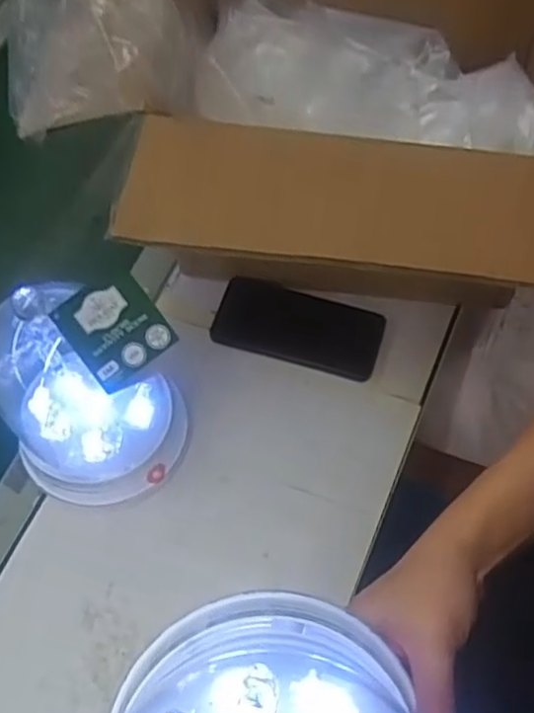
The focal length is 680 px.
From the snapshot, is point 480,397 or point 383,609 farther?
point 480,397

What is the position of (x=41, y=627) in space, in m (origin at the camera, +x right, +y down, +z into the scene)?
(-0.192, 0.232, 0.569)

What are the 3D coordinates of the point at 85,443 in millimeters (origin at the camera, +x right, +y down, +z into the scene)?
(-159, 80, 612)

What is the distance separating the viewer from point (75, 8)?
1.890 feet

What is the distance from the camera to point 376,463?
2.109 feet

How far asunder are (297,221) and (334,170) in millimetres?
63

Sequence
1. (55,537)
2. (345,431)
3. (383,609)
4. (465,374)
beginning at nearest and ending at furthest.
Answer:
(383,609) → (55,537) → (345,431) → (465,374)

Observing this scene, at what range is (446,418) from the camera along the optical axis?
1.023 meters

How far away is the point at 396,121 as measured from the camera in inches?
26.04

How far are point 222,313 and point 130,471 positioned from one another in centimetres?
19.3

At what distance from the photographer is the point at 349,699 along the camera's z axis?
0.296 meters

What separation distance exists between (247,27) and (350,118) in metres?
0.131

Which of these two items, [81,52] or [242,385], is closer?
[81,52]

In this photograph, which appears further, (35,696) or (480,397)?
(480,397)

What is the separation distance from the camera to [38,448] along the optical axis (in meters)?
0.597

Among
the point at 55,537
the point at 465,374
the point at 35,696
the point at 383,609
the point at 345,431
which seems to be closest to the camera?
the point at 383,609

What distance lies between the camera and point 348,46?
709mm

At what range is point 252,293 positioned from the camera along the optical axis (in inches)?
28.44

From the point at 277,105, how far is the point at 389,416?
0.316m

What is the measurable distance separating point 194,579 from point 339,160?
0.376 m

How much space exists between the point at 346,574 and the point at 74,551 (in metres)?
0.243

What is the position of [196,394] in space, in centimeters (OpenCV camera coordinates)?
(-6.8, 4.1, 68.4)

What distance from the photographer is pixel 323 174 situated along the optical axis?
1.976 ft
